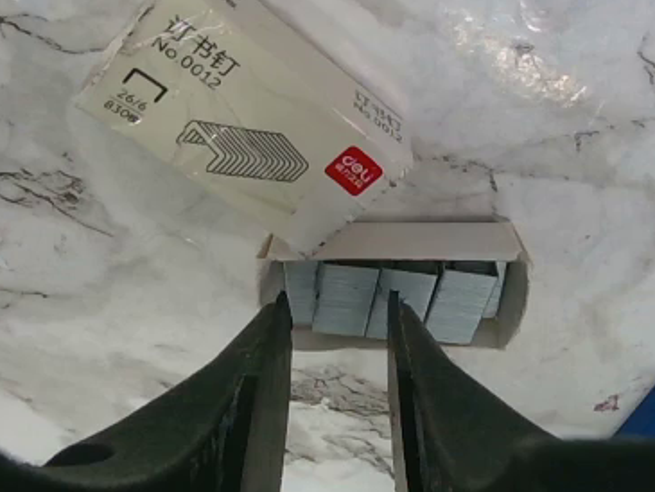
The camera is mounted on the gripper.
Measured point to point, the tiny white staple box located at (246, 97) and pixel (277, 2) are 2 cm apart.
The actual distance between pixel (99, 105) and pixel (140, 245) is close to 5 cm.
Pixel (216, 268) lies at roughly 17 cm from the camera.
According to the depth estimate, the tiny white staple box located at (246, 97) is 12 cm from the camera.
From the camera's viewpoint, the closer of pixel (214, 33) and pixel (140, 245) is pixel (214, 33).
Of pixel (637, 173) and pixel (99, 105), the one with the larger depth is pixel (637, 173).
